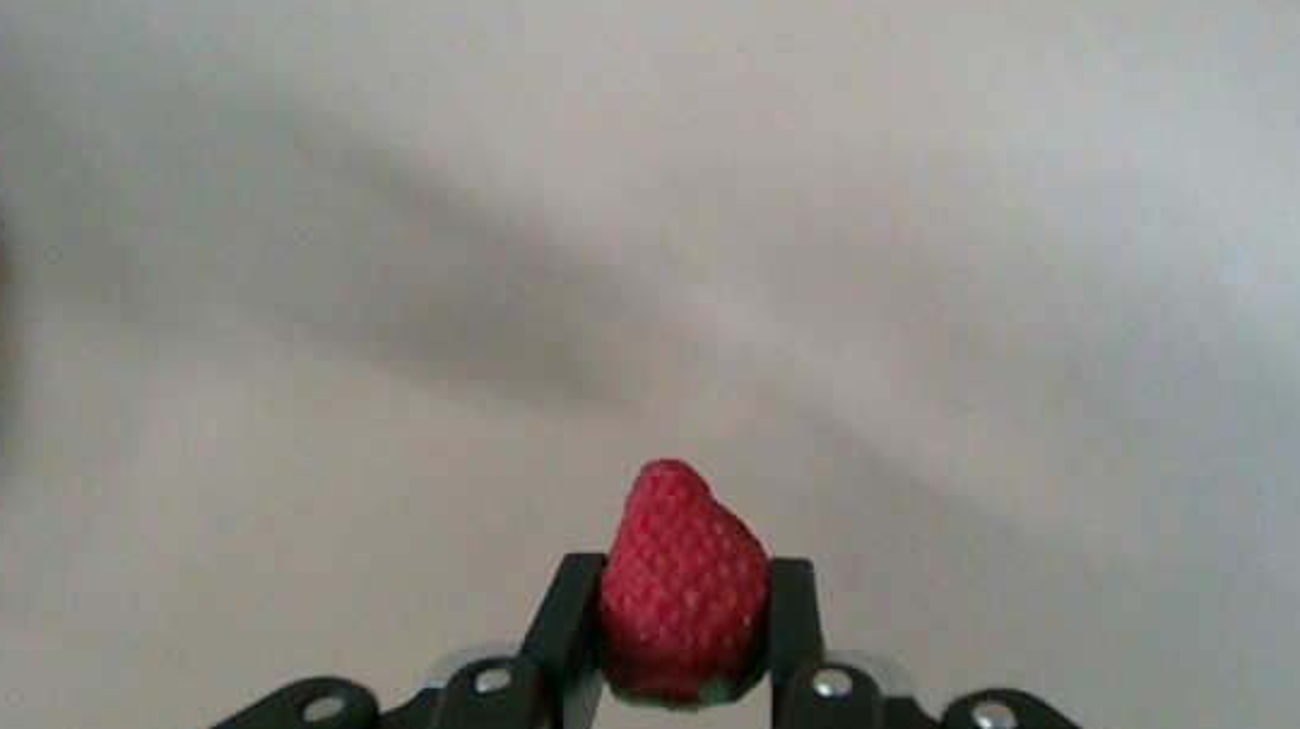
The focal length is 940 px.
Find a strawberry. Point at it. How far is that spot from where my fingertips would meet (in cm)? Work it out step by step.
Where the fingertips would meet: pixel (685, 646), depth ≈ 16.4 cm
Strawberry: pixel (682, 578), depth ≈ 14.0 cm
Forward = object depth - fingertip depth = 14.0 - 16.4 = -2.4 cm
Right of the fingertips ≈ 0.1 cm
Down from the fingertips ≈ -1.9 cm
Total distance = sqrt(forward^2 + right^2 + down^2) = sqrt((-2.4)^2 + 0.1^2 + (-1.9)^2) = 3.1 cm
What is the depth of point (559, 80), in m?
0.215
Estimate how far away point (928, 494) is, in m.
0.243
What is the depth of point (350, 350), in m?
0.234
